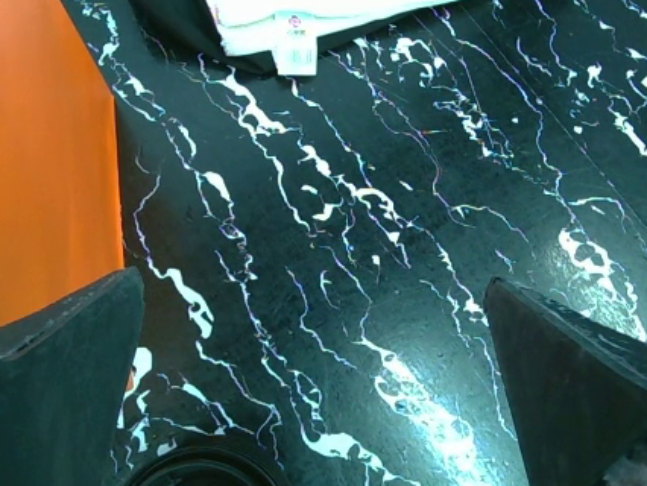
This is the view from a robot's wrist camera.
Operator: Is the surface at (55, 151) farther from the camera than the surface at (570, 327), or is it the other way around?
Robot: the surface at (55, 151)
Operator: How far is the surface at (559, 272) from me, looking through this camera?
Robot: 41.2 centimeters
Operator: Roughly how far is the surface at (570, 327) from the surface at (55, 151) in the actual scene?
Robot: 25.1 centimeters
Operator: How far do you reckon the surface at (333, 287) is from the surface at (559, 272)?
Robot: 15.8 centimeters
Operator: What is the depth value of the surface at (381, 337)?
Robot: 39.2 centimeters
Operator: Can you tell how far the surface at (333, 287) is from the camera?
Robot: 40.0 centimeters
